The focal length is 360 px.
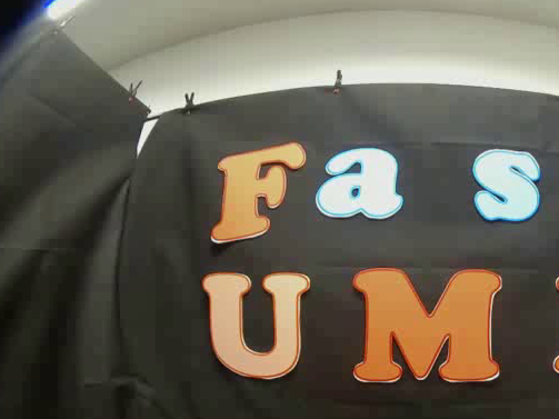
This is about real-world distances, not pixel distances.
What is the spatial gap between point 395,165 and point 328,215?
25.5 centimetres

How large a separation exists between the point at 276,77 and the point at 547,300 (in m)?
1.425

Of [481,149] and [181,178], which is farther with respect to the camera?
[181,178]

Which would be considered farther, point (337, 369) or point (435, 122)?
point (435, 122)

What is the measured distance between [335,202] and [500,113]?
0.646 metres

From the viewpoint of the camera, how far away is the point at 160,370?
99.9 centimetres

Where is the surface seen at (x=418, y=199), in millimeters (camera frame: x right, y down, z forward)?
(378, -37, 939)

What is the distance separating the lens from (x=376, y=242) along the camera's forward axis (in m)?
0.920

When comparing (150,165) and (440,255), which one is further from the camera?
(150,165)

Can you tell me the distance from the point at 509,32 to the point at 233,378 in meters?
2.039

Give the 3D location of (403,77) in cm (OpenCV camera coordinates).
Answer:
(42.8, -63.5, 131.6)

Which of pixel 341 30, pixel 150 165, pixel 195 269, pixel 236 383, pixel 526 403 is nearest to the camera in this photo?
pixel 526 403

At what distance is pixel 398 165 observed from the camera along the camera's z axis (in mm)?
1003

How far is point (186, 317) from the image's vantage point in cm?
103.3

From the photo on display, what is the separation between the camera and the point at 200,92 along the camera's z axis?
5.205ft

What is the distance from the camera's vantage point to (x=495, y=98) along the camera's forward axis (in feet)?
3.375

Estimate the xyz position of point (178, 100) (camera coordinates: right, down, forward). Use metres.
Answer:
(-0.552, -0.611, 1.614)

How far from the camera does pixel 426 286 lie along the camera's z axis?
0.829 metres

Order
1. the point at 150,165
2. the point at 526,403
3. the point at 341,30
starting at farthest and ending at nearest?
the point at 341,30
the point at 150,165
the point at 526,403

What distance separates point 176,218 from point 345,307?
2.140 feet

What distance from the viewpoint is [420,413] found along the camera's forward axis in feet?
2.322

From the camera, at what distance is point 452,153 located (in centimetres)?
97.0

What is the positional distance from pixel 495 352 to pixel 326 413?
491 millimetres
